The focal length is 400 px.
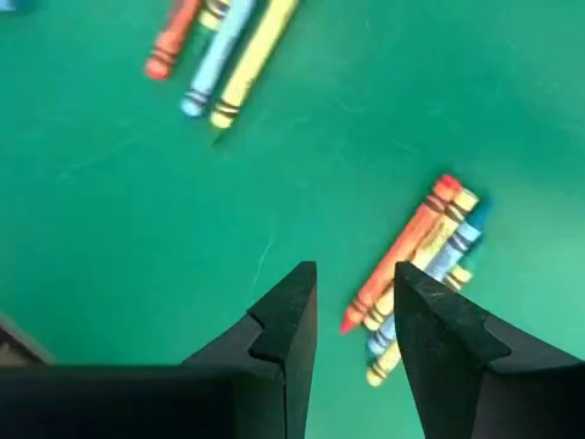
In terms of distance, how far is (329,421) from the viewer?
221 millimetres

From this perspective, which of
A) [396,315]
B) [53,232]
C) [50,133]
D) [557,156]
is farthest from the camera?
[53,232]

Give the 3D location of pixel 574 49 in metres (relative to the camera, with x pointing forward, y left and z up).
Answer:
(0.125, -0.096, 0.058)

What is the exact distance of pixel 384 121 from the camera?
0.156 meters

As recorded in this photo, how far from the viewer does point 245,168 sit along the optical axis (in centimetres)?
18.5

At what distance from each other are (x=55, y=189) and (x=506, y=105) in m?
0.232

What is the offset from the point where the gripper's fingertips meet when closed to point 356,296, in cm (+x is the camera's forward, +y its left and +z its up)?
(7.8, -1.1, -1.9)

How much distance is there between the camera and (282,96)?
0.167 meters

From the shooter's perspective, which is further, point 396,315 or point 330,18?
point 330,18

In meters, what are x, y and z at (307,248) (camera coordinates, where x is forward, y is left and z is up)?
(0.188, -0.008, -0.013)

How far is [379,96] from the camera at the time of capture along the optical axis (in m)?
0.153

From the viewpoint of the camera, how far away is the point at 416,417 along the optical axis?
200 millimetres

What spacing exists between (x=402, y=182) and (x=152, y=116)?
121 millimetres

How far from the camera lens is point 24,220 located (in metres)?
0.250

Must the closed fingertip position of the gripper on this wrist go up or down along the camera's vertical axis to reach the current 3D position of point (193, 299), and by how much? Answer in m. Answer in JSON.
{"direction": "down", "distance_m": 0.027}

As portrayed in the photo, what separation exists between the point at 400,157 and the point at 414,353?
0.302ft

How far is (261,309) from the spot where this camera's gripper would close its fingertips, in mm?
40

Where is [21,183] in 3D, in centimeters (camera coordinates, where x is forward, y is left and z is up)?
(24.0, 15.5, 2.1)

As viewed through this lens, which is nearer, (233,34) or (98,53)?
(233,34)

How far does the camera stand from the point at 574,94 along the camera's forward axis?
129mm

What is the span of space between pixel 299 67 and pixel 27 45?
0.142 m

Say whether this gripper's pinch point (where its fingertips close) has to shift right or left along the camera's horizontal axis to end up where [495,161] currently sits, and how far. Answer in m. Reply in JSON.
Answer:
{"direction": "right", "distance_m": 0.058}

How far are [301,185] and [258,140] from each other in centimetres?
2.7

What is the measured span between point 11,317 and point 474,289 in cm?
30.4

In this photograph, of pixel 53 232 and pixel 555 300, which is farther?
pixel 53 232

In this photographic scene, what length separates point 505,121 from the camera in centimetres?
14.0

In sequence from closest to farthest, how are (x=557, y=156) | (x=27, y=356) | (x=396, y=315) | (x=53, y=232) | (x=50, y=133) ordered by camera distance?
1. (x=396, y=315)
2. (x=557, y=156)
3. (x=50, y=133)
4. (x=53, y=232)
5. (x=27, y=356)
